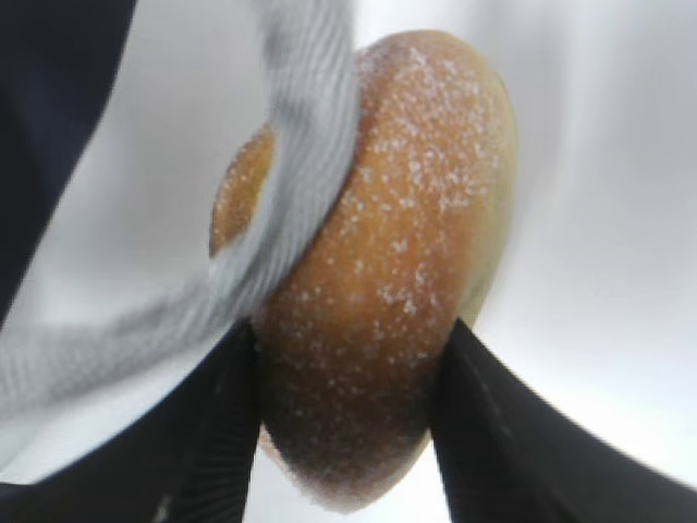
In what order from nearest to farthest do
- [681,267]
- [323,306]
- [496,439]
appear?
[496,439]
[323,306]
[681,267]

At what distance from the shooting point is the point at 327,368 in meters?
0.099

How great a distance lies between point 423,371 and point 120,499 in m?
0.059

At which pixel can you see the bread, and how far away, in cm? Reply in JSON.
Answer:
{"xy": [381, 274], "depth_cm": 9.4}

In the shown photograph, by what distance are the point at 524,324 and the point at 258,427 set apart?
0.110 metres

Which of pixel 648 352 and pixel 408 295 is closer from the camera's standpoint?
pixel 408 295

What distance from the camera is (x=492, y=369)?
9.2 cm

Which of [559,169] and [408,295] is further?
[559,169]

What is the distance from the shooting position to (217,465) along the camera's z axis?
7.7 cm

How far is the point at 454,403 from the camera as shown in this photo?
96mm

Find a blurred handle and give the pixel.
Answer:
[306, 163]

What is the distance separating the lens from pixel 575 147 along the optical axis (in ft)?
0.581

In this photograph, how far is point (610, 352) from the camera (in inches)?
6.86

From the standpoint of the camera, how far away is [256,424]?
10.8 cm

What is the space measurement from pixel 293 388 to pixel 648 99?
0.141m

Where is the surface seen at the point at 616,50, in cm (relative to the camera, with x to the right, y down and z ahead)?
(8.4, -6.1, 17.1)

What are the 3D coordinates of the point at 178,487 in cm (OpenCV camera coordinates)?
(-2.0, 2.8, 6.2)

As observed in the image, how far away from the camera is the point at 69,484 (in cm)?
6.3
